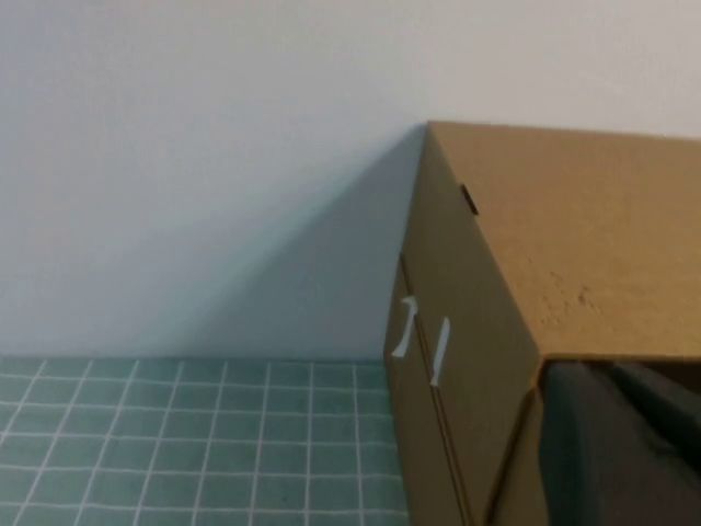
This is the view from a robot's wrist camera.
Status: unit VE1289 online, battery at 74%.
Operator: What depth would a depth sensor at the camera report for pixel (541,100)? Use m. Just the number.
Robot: 0.570
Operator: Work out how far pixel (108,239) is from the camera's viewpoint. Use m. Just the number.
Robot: 0.638
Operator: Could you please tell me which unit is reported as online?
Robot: The unit reported as online is VE1289.
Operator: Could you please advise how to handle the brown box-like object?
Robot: Gently, without crushing its sides.
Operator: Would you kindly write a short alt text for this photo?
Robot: A brown box beside a green gridded surface, in front of a pale wall.
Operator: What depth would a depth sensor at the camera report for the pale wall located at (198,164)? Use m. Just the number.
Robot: 0.595
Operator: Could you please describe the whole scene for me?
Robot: A brown box-like object, apparently cardboard, stands on the right against a plain, pale wall. To its left is a green surface marked with a grid of light lines. A dark, blurry shape is visible in the lower right corner, and a soft shadow falls across the wall.
